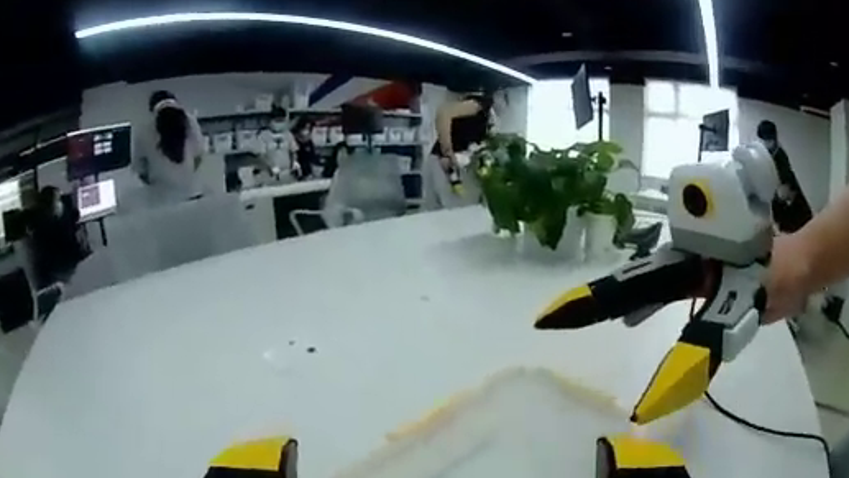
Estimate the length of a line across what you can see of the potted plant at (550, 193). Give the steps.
True size ≈ 21.6 cm
Endpoints: (547, 247), (554, 148)
Size in pixels = sqrt((554 - 547)^2 + (247 - 148)^2) = 99 px
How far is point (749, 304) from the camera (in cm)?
14.5
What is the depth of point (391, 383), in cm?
34.2
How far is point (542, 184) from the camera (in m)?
0.679
